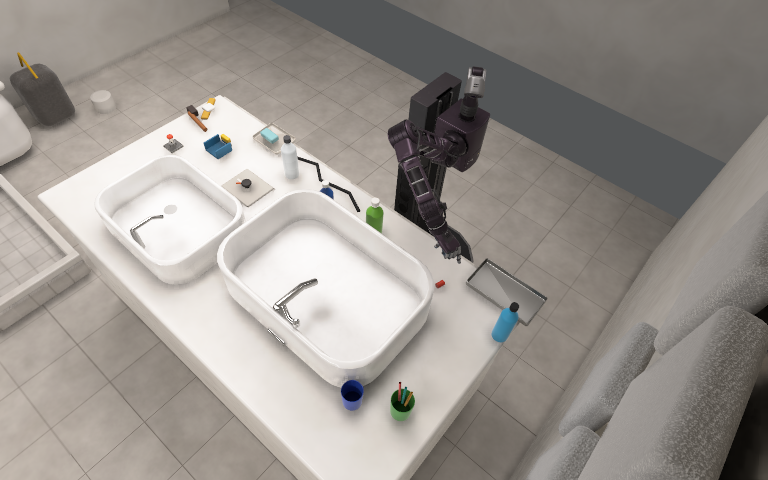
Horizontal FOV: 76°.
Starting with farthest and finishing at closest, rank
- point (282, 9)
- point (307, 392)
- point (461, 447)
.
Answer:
point (282, 9)
point (461, 447)
point (307, 392)

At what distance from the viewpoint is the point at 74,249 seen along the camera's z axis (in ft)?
8.97

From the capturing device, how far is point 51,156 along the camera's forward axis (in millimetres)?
3380

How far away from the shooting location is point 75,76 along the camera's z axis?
3.86 metres

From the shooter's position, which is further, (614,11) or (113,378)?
(614,11)

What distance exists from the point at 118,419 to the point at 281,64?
298.7 centimetres

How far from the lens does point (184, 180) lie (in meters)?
2.15

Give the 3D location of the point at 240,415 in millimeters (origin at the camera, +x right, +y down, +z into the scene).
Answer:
(-632, 773, 2158)

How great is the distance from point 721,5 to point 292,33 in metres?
3.28

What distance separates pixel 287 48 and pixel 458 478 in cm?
364.7

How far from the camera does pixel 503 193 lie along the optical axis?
11.096 ft

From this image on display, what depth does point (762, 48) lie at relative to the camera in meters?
3.12

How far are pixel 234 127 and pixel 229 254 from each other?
86.0 cm

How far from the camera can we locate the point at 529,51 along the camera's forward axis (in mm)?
4188

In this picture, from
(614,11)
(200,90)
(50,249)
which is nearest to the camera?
(50,249)

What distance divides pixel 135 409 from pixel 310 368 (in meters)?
1.26

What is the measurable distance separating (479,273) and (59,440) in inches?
82.13

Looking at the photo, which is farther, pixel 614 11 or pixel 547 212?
pixel 614 11

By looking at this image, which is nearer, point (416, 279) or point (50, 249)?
point (416, 279)

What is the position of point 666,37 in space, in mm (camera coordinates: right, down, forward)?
(1981, -1420, 3437)

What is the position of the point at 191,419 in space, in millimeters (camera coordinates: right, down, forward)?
(-933, 870, 2376)

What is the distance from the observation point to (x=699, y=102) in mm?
3550

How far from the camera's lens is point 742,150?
7.423 feet
